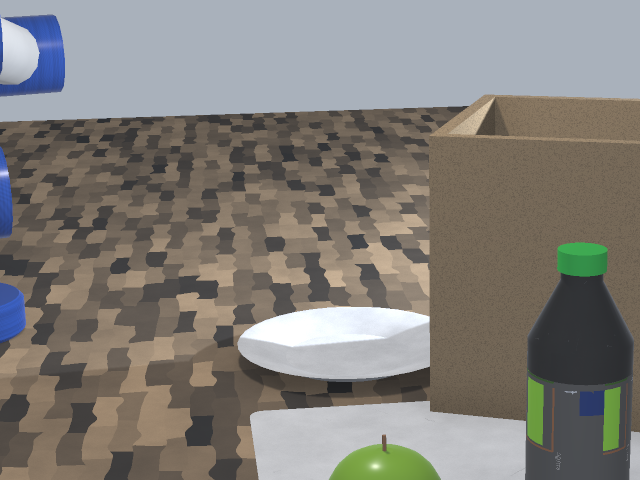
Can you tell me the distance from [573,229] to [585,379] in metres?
0.22

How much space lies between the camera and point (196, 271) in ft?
4.99

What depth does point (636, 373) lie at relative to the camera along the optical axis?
3.463 ft

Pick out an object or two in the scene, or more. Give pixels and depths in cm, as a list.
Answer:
- bottle [579, 376]: 85.0 cm

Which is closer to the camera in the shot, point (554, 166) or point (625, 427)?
point (625, 427)

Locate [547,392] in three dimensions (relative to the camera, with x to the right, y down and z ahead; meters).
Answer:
(0.138, 0.093, 0.862)

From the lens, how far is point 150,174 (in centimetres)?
201.1

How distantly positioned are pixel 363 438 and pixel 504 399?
0.12 meters

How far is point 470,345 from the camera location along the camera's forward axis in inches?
42.98

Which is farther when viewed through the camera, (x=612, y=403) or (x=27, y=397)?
(x=27, y=397)

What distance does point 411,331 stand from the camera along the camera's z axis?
1277mm

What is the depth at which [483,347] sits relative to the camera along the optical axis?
3.572 ft

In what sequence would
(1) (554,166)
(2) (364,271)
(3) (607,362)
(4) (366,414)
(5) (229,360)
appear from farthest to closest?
(2) (364,271) → (5) (229,360) → (4) (366,414) → (1) (554,166) → (3) (607,362)

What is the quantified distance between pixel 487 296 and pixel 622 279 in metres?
0.10

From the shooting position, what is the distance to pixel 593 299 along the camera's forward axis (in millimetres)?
854

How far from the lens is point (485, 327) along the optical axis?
1084 millimetres

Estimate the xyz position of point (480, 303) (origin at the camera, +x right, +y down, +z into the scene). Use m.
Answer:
(0.122, 0.048, 1.081)

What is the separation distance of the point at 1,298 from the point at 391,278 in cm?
40.4
